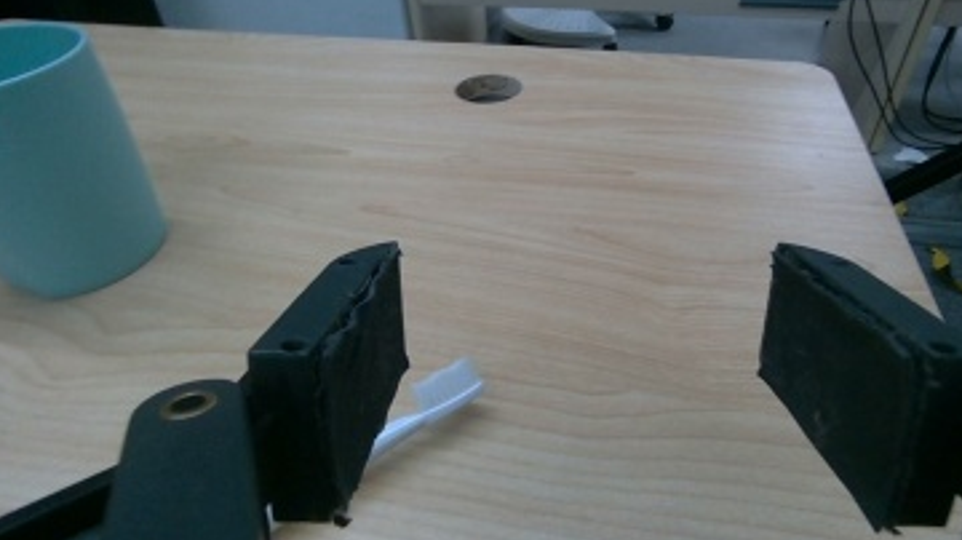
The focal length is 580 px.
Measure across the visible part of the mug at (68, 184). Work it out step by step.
Physical size ≈ 12.2 cm
Edges: (68, 25), (68, 295)
Size in pixels = 295 - 25 = 270 px
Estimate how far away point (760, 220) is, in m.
0.29
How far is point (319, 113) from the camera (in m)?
0.40
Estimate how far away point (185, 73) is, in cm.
46.7
